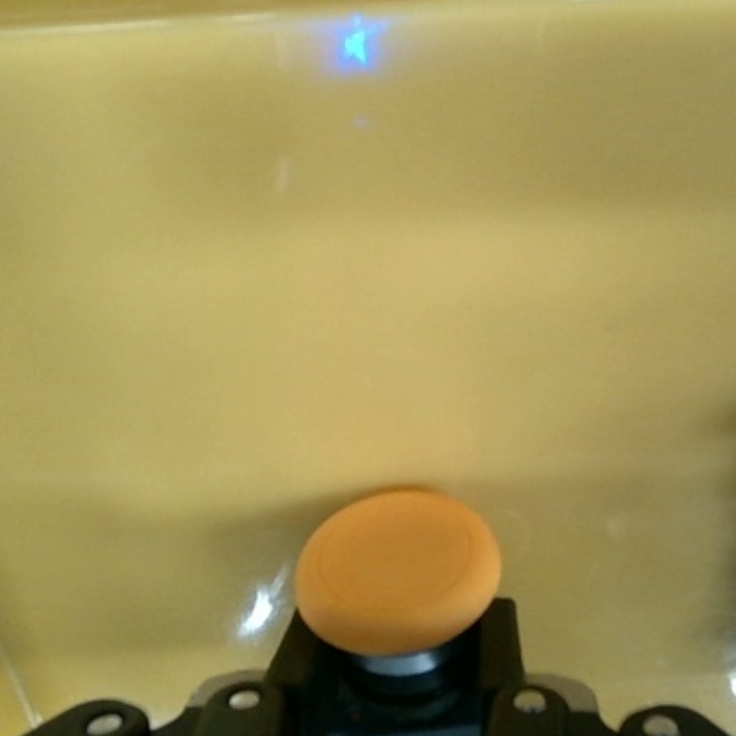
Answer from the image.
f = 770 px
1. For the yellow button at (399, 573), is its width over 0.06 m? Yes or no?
No
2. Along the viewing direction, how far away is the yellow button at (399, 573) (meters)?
0.136 m
